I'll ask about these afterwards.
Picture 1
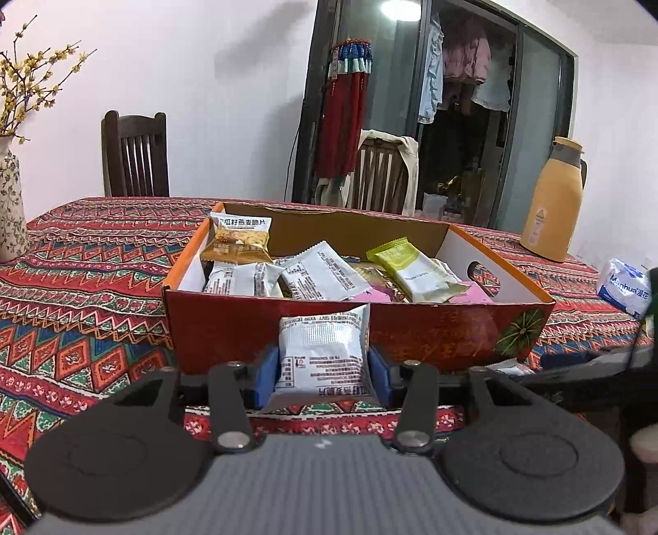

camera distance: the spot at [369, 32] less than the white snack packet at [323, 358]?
No.

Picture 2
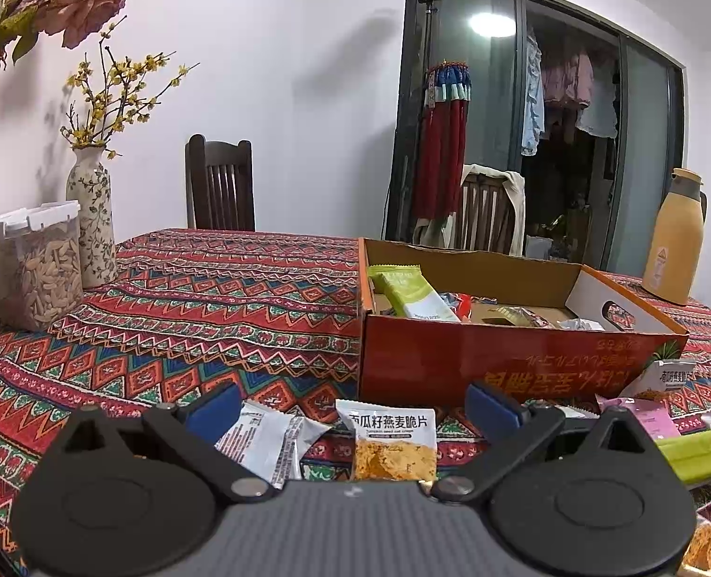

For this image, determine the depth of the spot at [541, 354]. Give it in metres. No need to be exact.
0.2

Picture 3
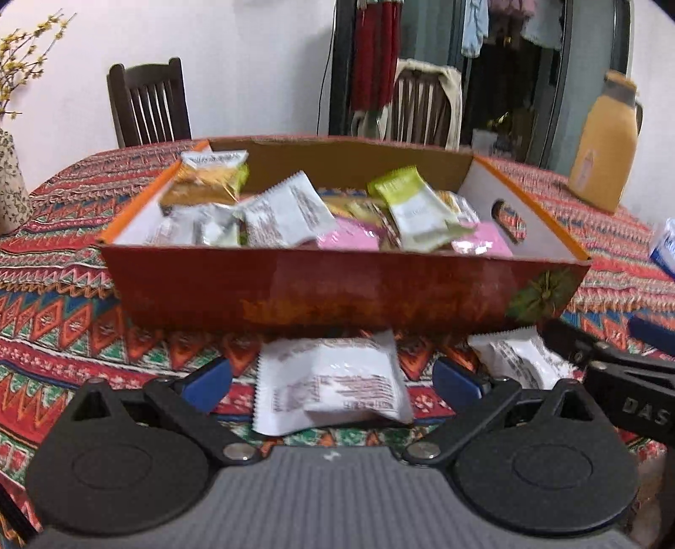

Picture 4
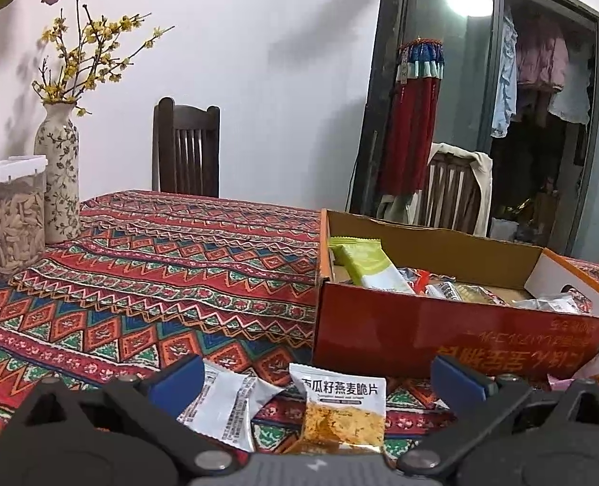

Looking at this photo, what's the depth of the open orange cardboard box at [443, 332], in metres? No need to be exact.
0.2

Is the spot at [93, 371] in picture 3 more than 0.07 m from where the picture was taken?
Yes.

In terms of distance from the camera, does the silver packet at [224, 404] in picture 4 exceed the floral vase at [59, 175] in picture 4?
No.

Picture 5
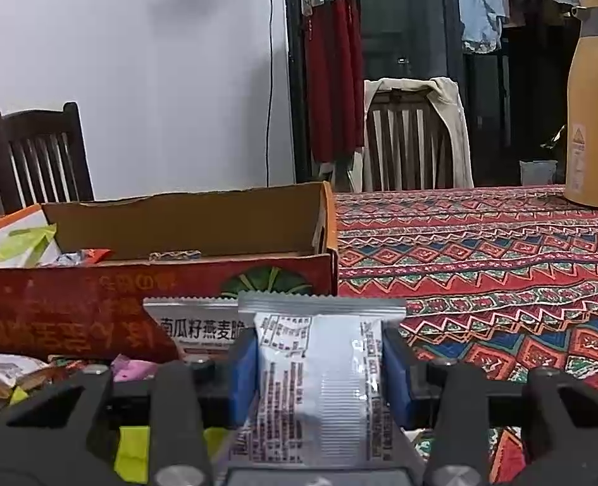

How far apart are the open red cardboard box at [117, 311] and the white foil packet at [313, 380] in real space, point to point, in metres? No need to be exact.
0.2

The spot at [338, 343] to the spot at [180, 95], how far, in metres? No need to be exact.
2.0

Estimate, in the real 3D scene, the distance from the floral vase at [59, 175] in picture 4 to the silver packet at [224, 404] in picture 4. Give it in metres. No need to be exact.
0.4

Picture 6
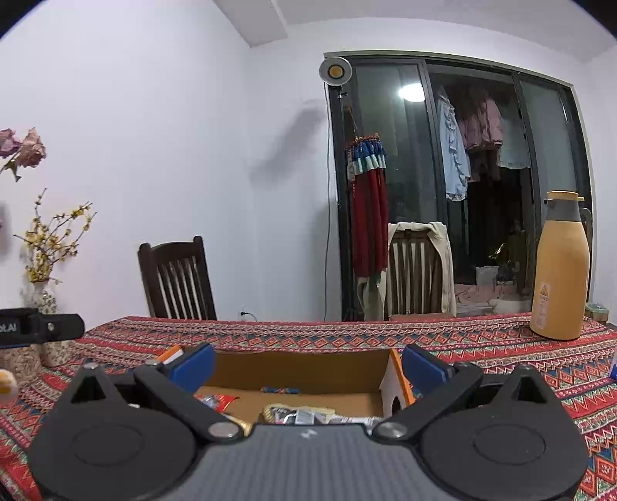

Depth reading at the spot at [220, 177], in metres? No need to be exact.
1.5

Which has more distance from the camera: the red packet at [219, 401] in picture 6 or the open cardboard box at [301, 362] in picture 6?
open cardboard box

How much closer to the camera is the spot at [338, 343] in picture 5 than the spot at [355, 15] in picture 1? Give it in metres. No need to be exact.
1.4

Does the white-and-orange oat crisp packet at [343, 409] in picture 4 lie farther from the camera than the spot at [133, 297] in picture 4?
No.

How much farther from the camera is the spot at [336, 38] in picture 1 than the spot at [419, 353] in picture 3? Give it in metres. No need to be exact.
1.4

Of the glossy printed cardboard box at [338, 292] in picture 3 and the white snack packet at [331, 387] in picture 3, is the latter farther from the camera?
No.

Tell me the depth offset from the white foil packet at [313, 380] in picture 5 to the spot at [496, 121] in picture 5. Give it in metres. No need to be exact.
3.1

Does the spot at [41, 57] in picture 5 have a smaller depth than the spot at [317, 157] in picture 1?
Yes.

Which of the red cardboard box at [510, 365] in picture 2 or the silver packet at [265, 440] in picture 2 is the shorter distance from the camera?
silver packet

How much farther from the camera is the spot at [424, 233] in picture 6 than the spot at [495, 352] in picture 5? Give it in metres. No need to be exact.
1.3

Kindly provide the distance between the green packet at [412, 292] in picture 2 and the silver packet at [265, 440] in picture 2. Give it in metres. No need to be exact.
0.2

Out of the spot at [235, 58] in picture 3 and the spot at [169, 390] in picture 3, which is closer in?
spot at [169, 390] in picture 3

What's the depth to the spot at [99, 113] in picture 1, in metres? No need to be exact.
0.6

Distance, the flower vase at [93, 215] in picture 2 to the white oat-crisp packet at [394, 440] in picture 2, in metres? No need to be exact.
0.4

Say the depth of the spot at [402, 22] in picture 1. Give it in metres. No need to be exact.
1.6

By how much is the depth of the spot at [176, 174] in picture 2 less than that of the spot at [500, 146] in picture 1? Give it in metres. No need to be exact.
2.3

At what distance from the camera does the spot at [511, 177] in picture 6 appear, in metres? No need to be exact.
2.9

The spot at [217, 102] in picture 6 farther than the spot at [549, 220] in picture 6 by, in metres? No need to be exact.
0.9

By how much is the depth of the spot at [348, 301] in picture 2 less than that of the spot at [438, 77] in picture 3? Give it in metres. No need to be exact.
0.9

